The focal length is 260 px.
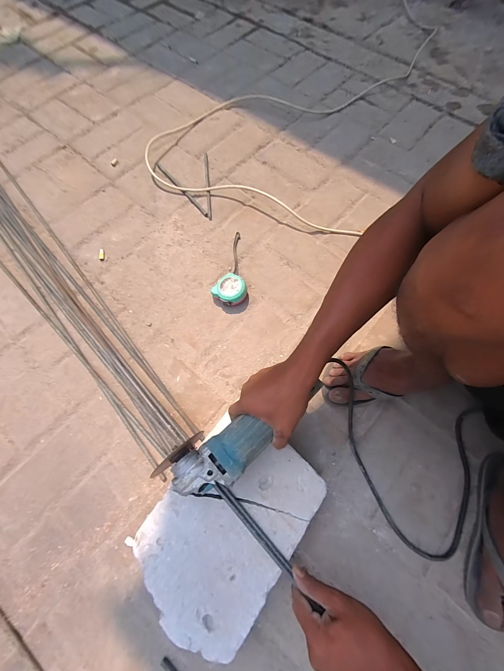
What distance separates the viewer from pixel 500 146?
154 mm

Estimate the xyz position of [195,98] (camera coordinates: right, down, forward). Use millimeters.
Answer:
(-186, -779, 859)

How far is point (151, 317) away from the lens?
582mm

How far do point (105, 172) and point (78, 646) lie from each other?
1.016 m

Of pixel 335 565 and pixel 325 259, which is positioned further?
pixel 325 259

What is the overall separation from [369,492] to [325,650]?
0.217m

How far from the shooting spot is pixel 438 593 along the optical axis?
0.417 meters

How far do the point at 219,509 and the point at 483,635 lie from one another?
0.453 metres

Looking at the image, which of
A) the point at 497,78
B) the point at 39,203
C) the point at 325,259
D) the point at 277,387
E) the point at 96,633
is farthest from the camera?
the point at 497,78

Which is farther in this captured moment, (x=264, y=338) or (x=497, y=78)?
(x=497, y=78)

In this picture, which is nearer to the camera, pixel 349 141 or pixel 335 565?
pixel 335 565

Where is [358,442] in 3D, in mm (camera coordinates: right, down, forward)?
(198, 199, 485)

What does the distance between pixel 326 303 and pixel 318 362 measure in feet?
0.250

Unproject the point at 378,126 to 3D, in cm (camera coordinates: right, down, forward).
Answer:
(38.0, -63.2, 79.0)

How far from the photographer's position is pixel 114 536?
436 millimetres

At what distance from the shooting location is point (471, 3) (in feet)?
3.347

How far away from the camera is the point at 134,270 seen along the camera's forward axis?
2.053ft

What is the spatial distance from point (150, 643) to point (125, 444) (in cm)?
28.7

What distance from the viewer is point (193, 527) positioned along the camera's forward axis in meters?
0.378

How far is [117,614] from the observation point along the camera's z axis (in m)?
0.403

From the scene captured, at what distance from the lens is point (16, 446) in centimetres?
49.1

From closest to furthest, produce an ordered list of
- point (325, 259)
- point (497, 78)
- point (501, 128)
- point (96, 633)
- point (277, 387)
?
point (501, 128) → point (277, 387) → point (96, 633) → point (325, 259) → point (497, 78)

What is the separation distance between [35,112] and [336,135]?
100.0cm
